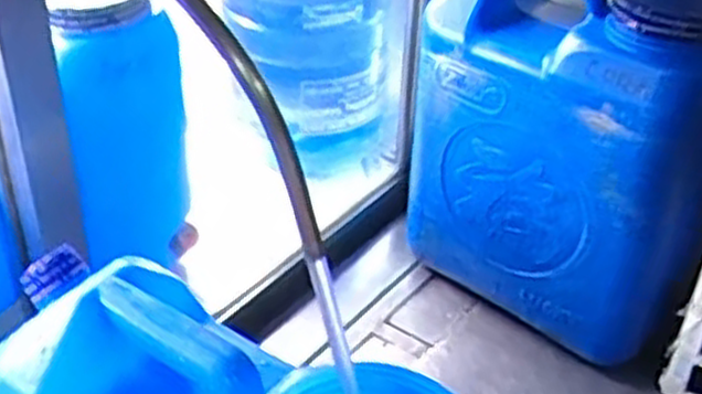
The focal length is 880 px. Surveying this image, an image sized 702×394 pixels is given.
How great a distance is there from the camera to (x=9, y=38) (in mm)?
636

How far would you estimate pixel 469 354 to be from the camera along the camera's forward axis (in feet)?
3.594

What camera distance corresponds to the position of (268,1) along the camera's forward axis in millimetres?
1255

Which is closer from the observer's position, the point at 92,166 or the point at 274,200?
the point at 92,166

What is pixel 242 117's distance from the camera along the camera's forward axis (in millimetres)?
1411

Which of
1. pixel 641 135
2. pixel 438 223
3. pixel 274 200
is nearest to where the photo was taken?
pixel 641 135

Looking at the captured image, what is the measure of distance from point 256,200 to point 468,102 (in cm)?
57.2

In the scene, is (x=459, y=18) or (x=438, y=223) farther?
(x=438, y=223)

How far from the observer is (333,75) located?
1.306 meters

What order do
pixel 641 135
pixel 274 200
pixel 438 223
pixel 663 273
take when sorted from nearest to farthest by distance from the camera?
pixel 641 135 < pixel 663 273 < pixel 438 223 < pixel 274 200

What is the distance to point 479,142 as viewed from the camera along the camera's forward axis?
3.379ft

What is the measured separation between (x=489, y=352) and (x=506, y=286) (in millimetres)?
83

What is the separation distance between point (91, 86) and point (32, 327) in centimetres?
49.8

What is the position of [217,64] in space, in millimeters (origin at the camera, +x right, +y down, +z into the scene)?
(-206, -205, 1343)

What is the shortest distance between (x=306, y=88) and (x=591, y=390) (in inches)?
22.31

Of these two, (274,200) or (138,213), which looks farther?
(274,200)

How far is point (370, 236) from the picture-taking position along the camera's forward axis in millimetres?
1335

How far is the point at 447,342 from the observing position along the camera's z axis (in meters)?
1.109

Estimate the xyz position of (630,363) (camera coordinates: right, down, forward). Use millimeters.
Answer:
(328, 195, 1086)

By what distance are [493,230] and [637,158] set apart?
0.689 ft

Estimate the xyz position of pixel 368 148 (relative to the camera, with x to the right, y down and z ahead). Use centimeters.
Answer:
(2.6, -7.9, 142.7)

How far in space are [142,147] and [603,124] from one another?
536mm

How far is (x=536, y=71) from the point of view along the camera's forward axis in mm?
959
